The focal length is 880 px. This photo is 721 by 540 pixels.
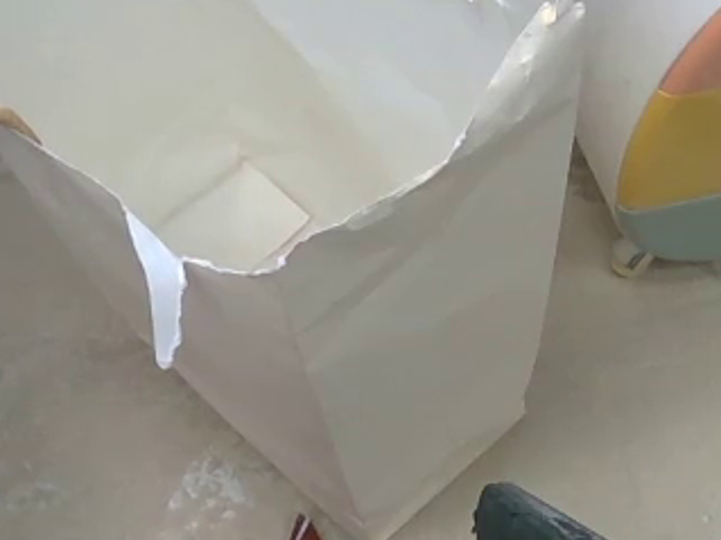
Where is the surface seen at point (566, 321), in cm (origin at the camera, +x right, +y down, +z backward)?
(12.2, 3.2, -54.4)

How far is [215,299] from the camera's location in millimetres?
235

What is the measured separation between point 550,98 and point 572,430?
29.0 centimetres

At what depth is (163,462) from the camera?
499 mm

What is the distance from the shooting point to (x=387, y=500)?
41.8 cm

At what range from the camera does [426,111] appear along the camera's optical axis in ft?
1.308

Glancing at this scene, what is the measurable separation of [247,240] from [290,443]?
23.6 centimetres

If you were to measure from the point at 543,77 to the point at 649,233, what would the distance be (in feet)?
0.874

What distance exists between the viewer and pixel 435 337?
31.9 cm

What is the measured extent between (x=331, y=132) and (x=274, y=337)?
0.265 meters

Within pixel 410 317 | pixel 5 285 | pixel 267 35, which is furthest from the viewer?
pixel 5 285

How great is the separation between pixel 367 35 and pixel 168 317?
0.686ft

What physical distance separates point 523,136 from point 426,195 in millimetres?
47

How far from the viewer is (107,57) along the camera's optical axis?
1.474 ft

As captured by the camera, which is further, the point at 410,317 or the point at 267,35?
the point at 267,35

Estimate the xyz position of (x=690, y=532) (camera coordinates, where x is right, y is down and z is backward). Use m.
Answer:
(0.174, 0.139, -0.473)

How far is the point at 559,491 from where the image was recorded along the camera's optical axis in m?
0.487

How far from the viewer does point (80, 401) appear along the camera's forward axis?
0.521 metres

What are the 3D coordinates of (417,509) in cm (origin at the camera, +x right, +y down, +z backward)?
(3.0, 13.1, -47.6)

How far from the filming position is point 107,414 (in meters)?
0.516

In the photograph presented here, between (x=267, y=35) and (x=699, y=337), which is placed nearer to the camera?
(x=267, y=35)

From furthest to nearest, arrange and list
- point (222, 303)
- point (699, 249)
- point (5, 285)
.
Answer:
point (5, 285) > point (699, 249) > point (222, 303)

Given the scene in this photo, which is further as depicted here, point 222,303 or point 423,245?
point 423,245
